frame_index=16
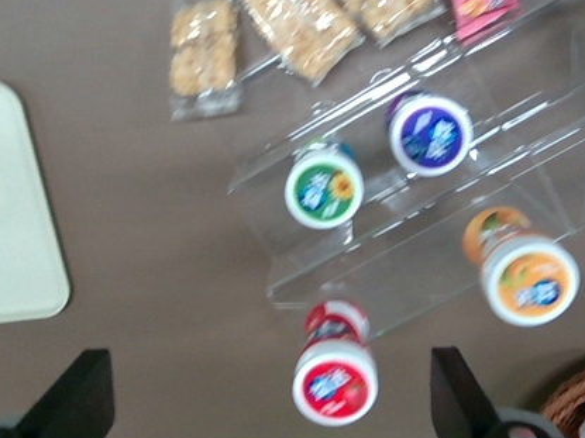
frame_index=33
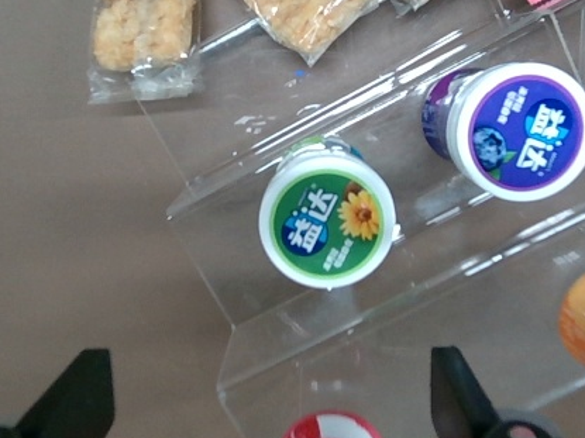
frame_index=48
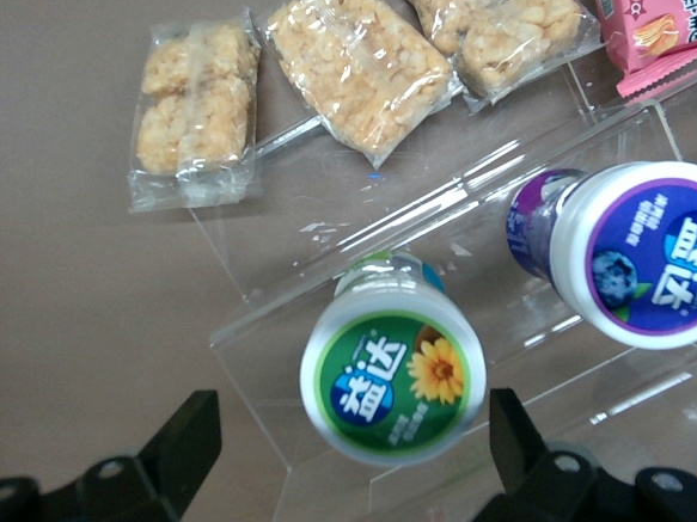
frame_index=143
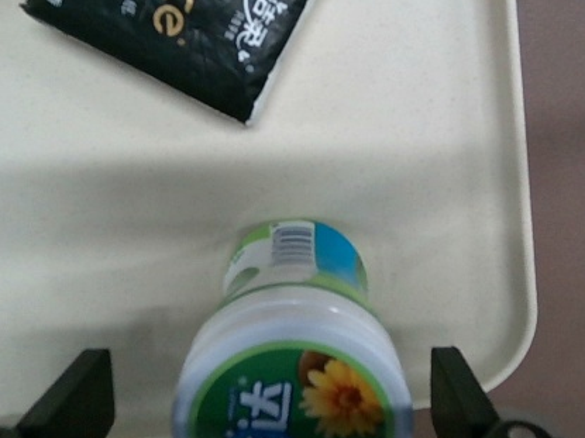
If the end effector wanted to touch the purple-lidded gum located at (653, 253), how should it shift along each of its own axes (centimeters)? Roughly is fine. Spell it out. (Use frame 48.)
Right eight centimetres, up five centimetres, back two centimetres.
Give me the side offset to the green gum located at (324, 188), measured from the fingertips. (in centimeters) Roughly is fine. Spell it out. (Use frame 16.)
Right two centimetres.
